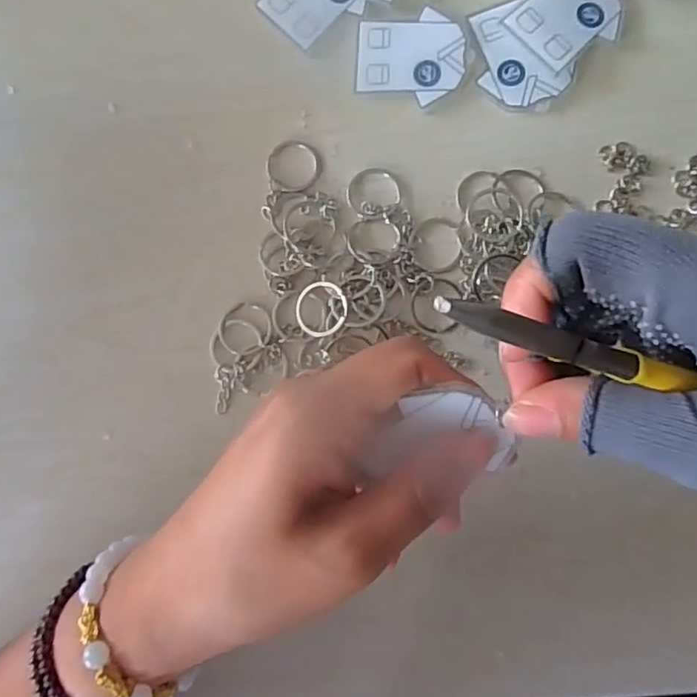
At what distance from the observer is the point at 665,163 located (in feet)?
0.864

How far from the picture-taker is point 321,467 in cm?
17.1

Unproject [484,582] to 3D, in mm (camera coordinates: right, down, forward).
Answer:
(62, 107, 281)

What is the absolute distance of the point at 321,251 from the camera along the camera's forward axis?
0.267m

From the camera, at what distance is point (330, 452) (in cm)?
17.2

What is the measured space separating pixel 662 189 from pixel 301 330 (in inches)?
6.79

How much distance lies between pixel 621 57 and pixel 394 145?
4.33 inches

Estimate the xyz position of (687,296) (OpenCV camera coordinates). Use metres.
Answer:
(0.079, -0.013, 0.141)

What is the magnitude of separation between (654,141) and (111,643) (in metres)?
0.290

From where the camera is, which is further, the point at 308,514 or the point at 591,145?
the point at 591,145

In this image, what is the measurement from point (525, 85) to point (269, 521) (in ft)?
0.723

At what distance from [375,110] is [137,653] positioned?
0.767 feet

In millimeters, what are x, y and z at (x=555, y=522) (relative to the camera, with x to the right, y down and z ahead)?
(94, 79, 280)

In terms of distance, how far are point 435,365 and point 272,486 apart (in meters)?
0.060

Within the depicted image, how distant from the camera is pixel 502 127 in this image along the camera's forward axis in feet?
0.875

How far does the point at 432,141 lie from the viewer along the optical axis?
0.268 m

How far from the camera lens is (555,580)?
0.909 feet

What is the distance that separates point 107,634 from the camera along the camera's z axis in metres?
0.183

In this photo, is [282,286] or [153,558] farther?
[282,286]

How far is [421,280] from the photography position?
0.868 ft
